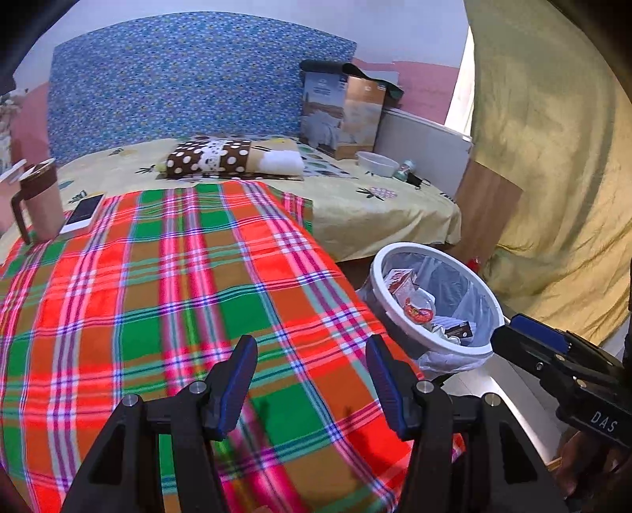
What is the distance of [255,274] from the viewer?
276 mm

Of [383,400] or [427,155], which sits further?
[427,155]

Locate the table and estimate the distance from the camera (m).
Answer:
(165, 284), 0.236 m

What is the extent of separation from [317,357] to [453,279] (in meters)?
0.350

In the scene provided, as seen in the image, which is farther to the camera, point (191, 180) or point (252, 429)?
point (191, 180)

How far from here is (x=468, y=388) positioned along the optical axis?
2.482 feet

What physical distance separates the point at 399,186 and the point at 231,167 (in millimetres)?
730

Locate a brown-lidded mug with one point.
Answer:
(39, 201)

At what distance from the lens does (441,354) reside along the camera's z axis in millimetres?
248

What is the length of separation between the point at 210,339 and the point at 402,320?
0.209 metres

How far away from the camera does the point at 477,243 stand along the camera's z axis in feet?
3.121

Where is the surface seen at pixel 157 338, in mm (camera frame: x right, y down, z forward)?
(-144, 56, 186)

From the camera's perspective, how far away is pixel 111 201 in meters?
0.344

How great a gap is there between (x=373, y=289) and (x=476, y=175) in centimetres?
98.8

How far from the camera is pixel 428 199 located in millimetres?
947

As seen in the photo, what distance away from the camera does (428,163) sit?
42.57 inches

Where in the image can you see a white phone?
(83, 213)

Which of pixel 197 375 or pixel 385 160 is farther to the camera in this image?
pixel 385 160

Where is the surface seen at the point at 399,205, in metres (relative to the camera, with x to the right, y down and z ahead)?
(0.314, -0.265, 0.823)

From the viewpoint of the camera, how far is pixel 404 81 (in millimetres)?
1043
